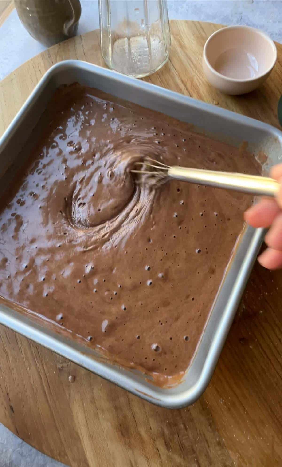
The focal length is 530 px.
- Can the hand, opened 3cm, get around the ceramic bowl?
1: No
2: Yes
- 1
- Which of the gold whisk and the ceramic bowl is the camera farther from?
1: the ceramic bowl
2: the gold whisk
- 1
